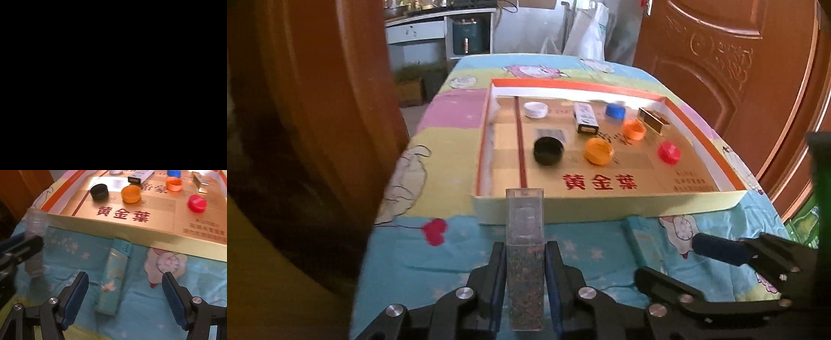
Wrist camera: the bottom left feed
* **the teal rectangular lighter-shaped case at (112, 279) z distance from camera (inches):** 5
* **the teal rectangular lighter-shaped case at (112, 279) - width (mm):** 22
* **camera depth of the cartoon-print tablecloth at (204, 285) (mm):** 118
